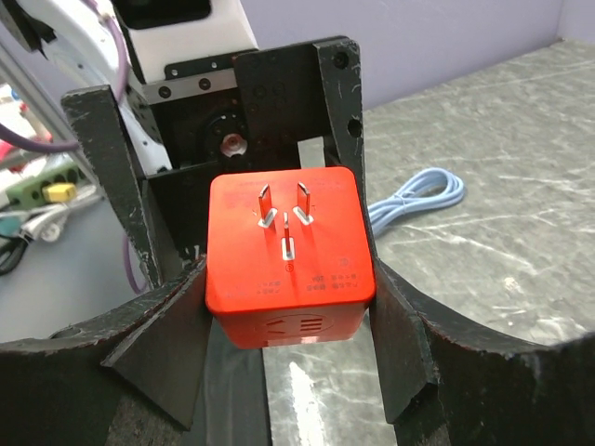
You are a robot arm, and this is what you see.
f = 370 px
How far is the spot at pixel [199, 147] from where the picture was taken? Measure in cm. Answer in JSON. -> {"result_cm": 20.2}
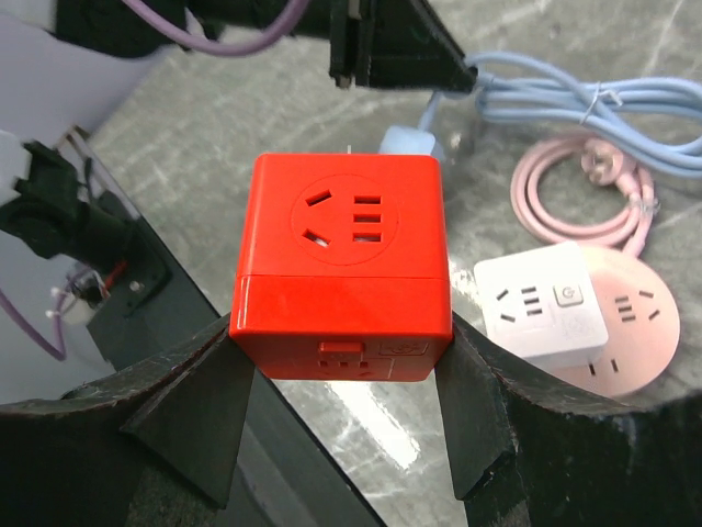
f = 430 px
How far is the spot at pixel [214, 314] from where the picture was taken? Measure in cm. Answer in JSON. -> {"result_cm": 42.8}
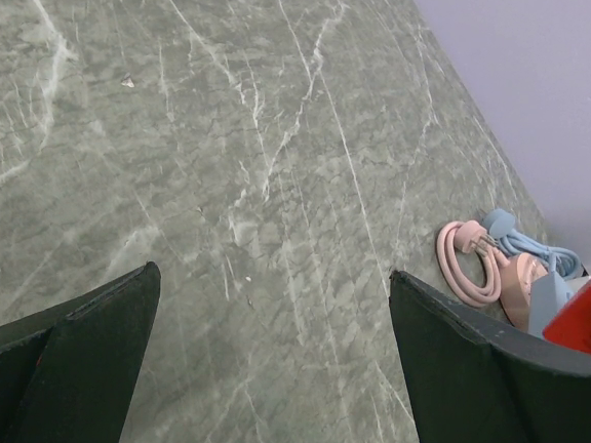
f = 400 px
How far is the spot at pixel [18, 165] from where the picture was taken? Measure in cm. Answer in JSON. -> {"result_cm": 21.1}
